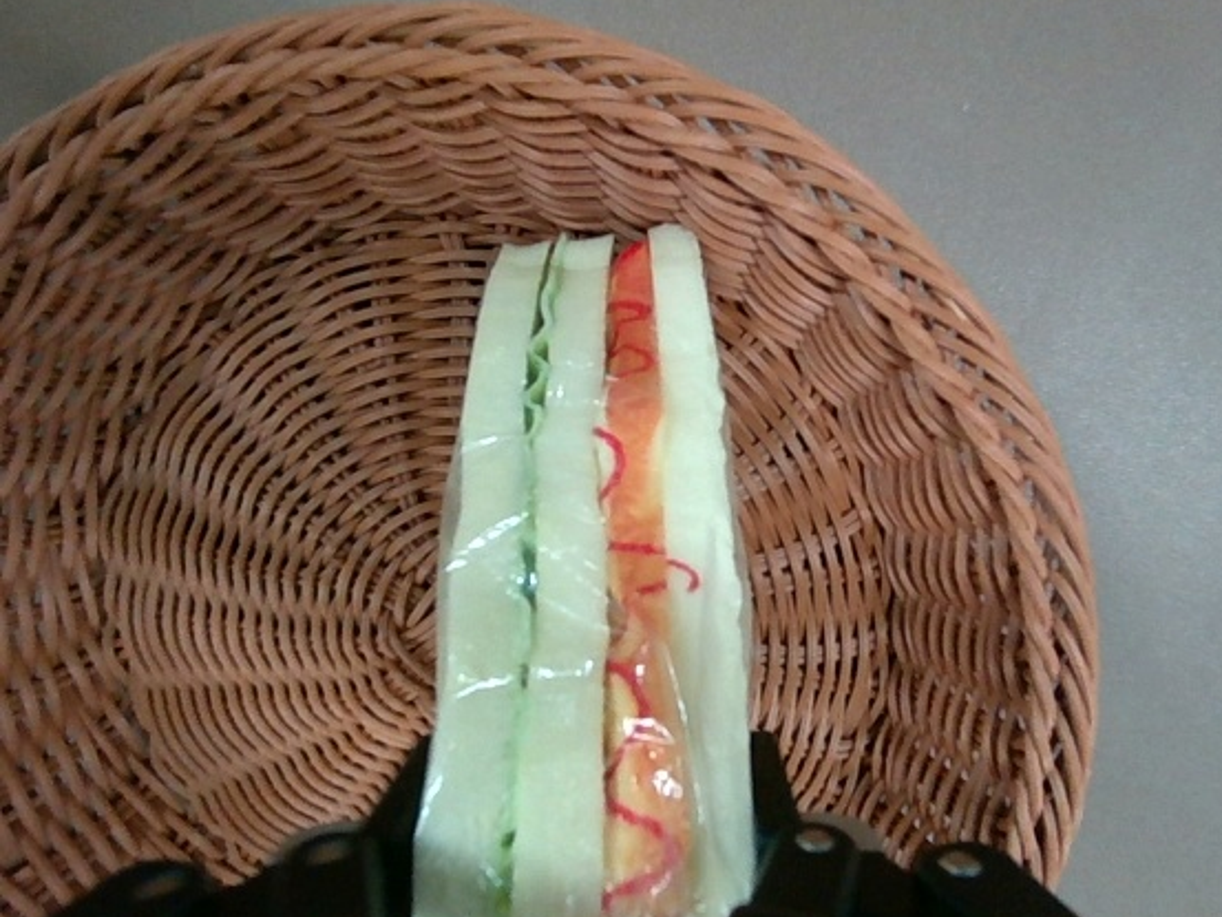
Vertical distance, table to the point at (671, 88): 6 cm.
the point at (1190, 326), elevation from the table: 0 cm.
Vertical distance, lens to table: 23 cm.
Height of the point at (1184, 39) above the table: 0 cm.
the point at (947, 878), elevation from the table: 14 cm.
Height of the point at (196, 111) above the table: 5 cm.
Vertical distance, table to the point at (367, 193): 2 cm.
